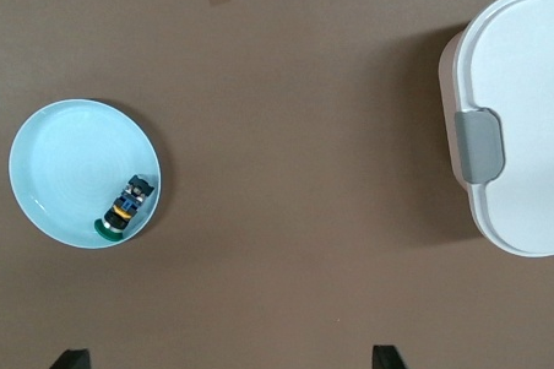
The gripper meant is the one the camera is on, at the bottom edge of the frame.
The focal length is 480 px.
To grasp the green cap at [107, 232], the jaws have to slide left.
Counting only the direction the gripper points, the green cap at [107, 232] is ahead of the jaw tips by 40.7 cm.
